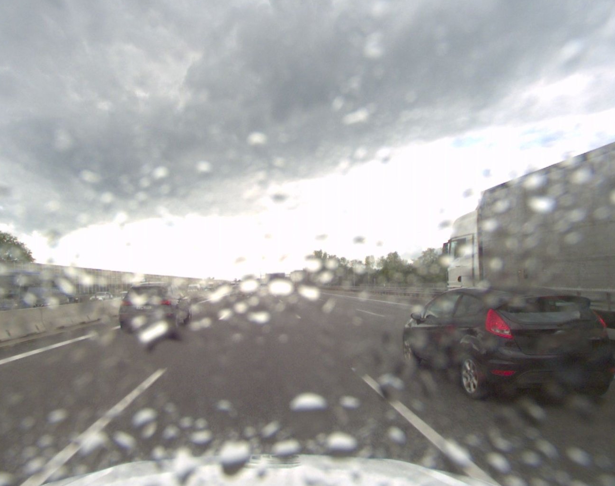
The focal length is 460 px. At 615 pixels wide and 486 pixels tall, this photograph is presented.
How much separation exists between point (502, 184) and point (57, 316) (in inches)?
577

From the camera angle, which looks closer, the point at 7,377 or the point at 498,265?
the point at 7,377

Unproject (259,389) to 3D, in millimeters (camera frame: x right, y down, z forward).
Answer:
(-715, 2060, 6333)

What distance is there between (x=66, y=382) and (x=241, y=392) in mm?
2948

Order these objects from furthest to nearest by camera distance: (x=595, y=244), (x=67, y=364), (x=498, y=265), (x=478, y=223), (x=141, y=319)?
(x=478, y=223)
(x=498, y=265)
(x=141, y=319)
(x=595, y=244)
(x=67, y=364)

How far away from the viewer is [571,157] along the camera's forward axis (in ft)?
33.5

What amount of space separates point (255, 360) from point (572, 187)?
7374 mm

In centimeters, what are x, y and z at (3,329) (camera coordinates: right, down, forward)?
(-853, 236, 1176)

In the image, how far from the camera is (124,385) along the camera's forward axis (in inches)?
260

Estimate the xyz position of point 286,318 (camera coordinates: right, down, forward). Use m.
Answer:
(-1.01, 3.25, 19.56)

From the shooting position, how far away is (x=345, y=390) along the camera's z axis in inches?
249

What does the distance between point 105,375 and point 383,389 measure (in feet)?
14.9

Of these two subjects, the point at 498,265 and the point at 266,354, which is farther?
the point at 498,265

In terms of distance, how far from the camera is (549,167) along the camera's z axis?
432 inches

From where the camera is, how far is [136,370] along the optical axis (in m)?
7.80

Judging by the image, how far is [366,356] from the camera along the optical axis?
30.3ft

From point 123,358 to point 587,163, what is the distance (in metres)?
10.1

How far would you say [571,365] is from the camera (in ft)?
14.5

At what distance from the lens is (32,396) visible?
5914mm

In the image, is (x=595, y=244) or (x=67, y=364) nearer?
(x=67, y=364)

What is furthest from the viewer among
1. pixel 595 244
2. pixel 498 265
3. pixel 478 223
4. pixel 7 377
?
pixel 478 223

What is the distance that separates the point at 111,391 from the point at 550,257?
9.56 m

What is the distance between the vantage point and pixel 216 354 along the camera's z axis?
963 cm
